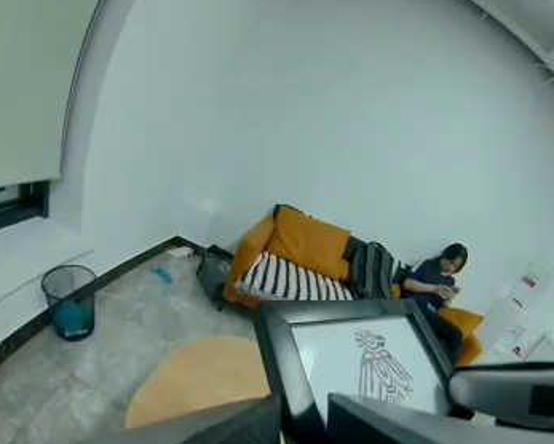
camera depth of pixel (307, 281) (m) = 1.37
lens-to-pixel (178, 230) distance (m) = 1.90
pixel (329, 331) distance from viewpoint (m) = 0.12
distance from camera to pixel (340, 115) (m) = 1.63
